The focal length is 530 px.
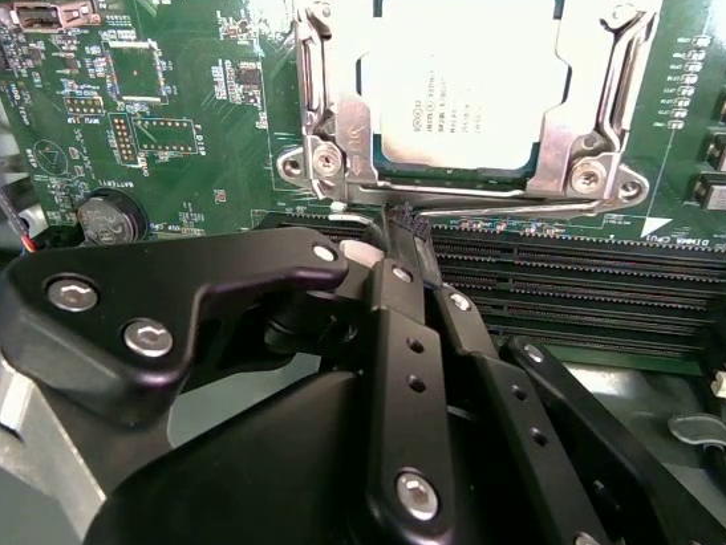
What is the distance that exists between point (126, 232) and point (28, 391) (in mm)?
115

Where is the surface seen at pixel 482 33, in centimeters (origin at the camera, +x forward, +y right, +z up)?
(12.0, 2.8, 5.5)

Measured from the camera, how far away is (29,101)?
0.532ft

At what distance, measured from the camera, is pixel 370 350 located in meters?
0.097

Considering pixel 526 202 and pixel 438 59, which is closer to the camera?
pixel 438 59

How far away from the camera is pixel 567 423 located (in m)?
0.107

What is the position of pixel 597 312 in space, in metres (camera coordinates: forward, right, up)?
(0.161, 0.072, -0.012)

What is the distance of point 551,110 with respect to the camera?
0.128 m

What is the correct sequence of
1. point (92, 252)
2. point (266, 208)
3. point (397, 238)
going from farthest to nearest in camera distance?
point (266, 208)
point (397, 238)
point (92, 252)

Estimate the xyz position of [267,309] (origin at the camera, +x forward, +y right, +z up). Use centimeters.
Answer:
(11.2, -2.0, -0.8)

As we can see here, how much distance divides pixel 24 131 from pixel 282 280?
12.4cm

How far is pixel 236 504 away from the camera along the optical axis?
2.37 inches

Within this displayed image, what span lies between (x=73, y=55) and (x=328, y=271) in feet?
0.351

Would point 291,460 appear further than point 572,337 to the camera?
No

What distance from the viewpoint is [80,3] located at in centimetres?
13.8

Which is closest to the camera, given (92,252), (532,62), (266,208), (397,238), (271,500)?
(271,500)

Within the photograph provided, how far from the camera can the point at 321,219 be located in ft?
0.538

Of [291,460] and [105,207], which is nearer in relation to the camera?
[291,460]

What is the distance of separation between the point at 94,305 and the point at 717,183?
141 millimetres

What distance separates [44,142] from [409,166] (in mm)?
121

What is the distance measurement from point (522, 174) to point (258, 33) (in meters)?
0.079

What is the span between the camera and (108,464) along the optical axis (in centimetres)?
6.5

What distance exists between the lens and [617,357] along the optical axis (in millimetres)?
171
